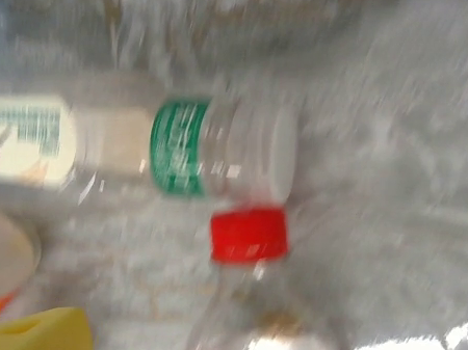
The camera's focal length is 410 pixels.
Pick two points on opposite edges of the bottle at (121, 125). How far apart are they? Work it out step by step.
Physical size ≈ 6.8 cm
Endpoints: (120, 72), (123, 206)
Size in pixels = sqrt((123 - 120)^2 + (206 - 72)^2) = 134 px
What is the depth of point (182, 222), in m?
0.199
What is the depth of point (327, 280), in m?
0.184
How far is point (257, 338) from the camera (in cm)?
15.0
